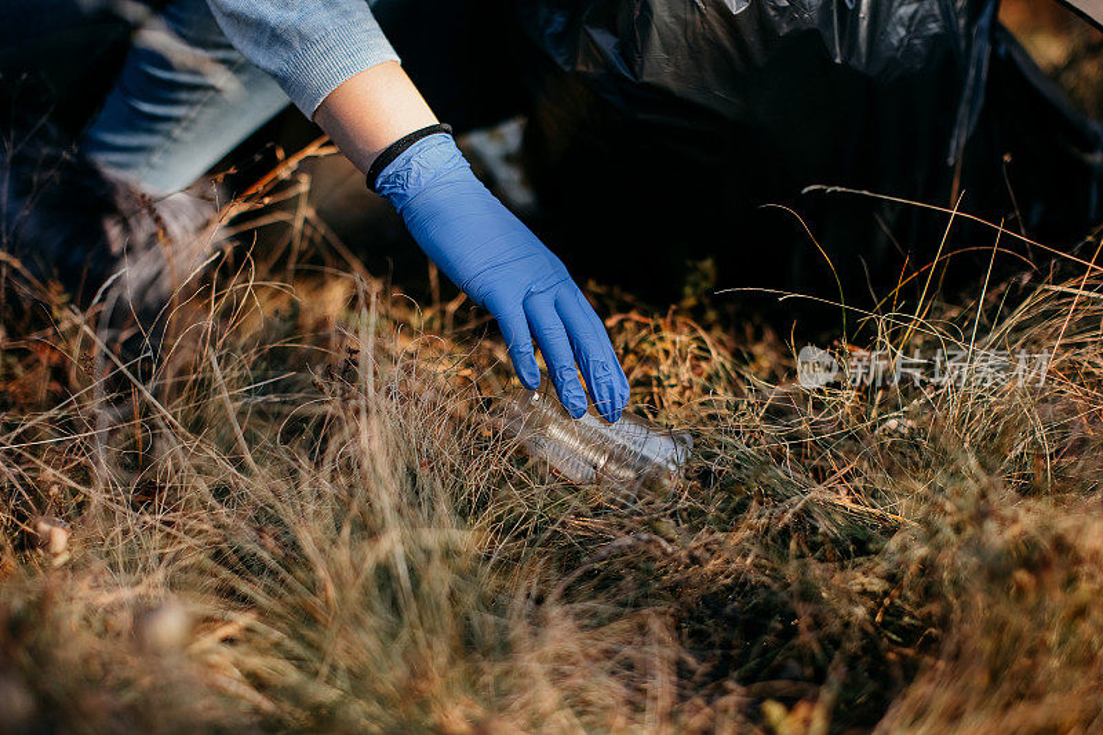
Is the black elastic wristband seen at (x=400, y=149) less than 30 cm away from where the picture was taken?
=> nope
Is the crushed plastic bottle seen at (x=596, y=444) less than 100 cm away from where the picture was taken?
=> yep
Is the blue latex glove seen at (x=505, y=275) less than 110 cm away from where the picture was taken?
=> yep
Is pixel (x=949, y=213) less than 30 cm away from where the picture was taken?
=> nope
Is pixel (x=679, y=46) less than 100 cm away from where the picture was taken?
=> yep
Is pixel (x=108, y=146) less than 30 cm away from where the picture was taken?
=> nope
